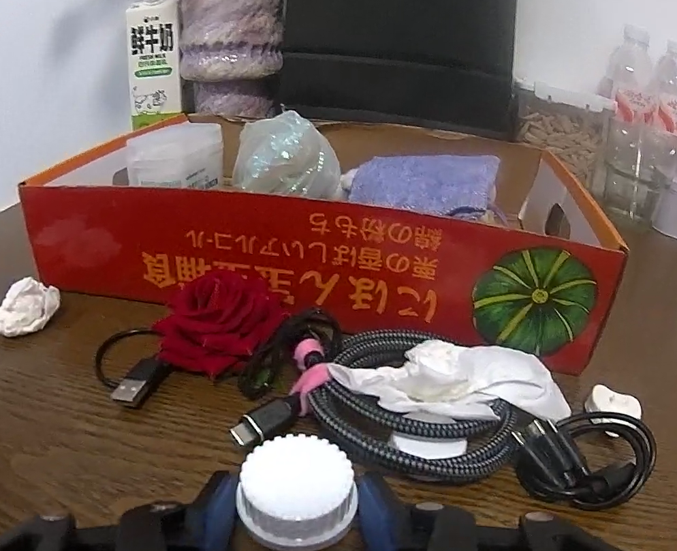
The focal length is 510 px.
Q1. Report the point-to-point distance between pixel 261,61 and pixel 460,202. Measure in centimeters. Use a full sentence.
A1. The actual distance between pixel 261,61 and pixel 460,202 is close to 39.7 cm.

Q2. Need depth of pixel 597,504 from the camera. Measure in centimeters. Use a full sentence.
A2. The distance from the camera to pixel 597,504 comes out to 15.8 cm.

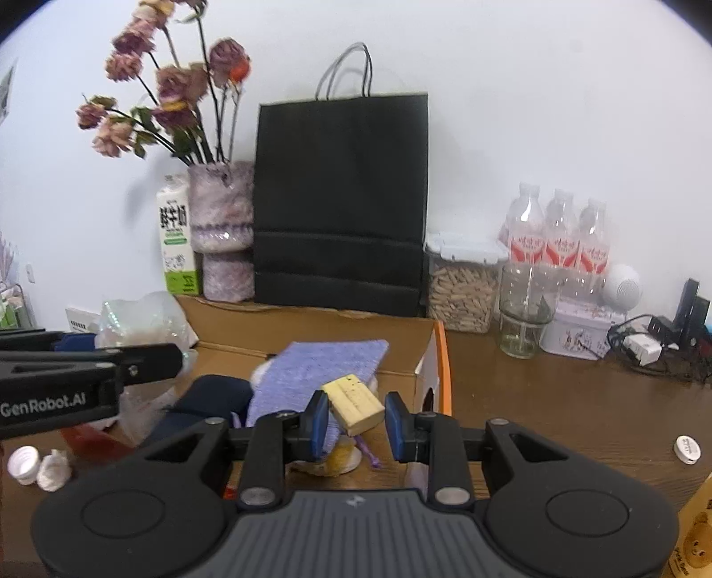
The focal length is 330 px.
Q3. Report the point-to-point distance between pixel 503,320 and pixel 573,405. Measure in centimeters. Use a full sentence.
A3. The actual distance between pixel 503,320 and pixel 573,405 is close to 15.3 cm.

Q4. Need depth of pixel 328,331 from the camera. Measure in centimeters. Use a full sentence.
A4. The distance from the camera to pixel 328,331 comes out to 35.5 cm.

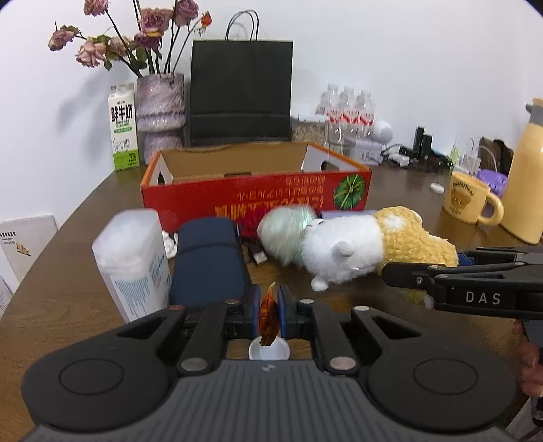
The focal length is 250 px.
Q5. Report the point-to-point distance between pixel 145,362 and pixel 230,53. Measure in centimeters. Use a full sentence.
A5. The actual distance between pixel 145,362 and pixel 230,53 is close to 65.5 cm.

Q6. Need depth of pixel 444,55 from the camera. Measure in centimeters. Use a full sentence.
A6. The distance from the camera to pixel 444,55 comes out to 66.8 cm.

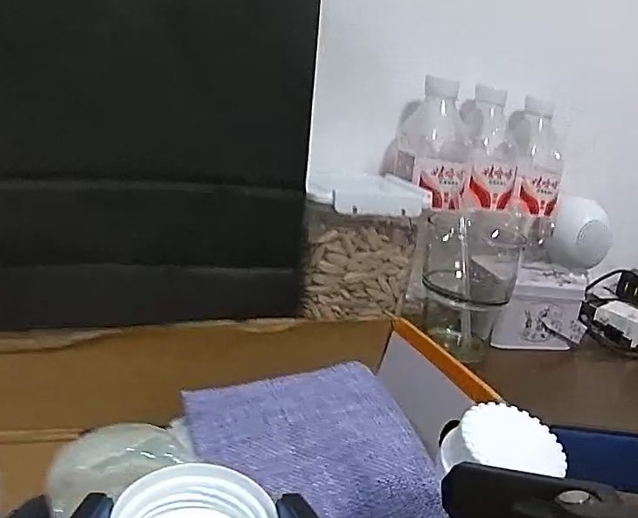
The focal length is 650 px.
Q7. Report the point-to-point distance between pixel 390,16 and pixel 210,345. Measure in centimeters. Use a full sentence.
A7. The actual distance between pixel 390,16 and pixel 210,345 is close to 39.0 cm.

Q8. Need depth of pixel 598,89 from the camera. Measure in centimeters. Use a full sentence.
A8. The distance from the camera to pixel 598,89 comes out to 69.8 cm.

